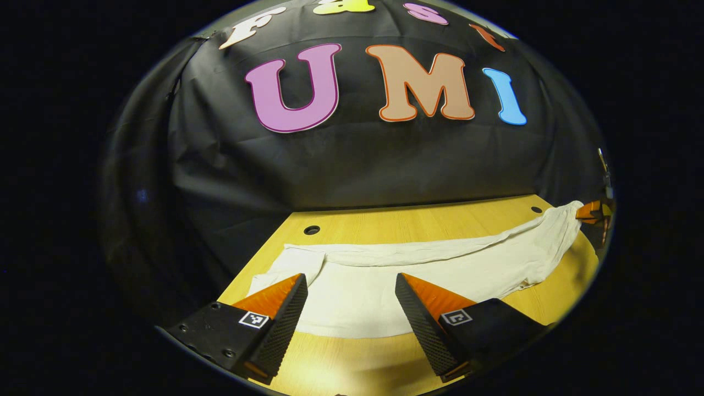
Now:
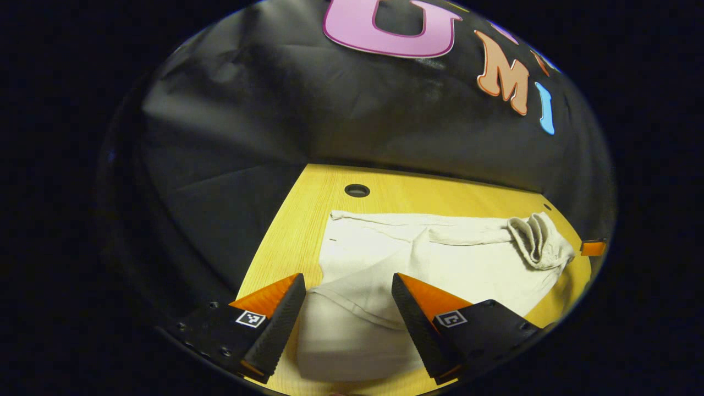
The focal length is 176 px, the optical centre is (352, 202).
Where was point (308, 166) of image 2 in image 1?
[291, 214]
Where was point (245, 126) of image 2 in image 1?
[243, 194]
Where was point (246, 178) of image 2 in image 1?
[253, 225]
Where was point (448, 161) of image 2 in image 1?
[391, 193]
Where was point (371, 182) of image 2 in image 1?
[325, 223]
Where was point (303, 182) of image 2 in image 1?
[282, 227]
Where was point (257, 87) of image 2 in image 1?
[240, 170]
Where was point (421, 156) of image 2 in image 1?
[362, 195]
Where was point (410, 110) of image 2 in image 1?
[336, 165]
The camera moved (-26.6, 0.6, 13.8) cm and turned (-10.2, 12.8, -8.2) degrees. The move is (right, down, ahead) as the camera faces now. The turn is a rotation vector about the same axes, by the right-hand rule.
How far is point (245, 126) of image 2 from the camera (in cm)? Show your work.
Match in image 1: (243, 194)
Lens distortion: too large to triangulate
Depth by eye ≈ 31.1 cm
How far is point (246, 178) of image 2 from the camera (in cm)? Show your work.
Match in image 1: (253, 225)
Lens distortion: too large to triangulate
Depth by eye ≈ 39.8 cm
